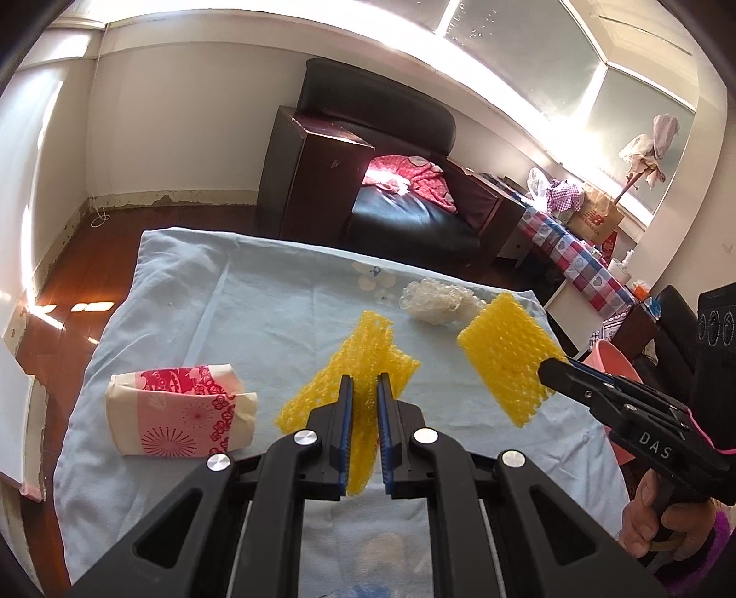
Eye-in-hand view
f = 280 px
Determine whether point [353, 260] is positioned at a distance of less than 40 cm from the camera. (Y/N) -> Y
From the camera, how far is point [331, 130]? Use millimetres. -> 672 mm
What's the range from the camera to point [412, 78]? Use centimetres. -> 101.0 cm
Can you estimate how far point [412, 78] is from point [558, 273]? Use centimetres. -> 162.4 cm
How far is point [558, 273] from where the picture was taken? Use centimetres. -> 172.3 cm
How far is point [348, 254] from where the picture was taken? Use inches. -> 12.0 in
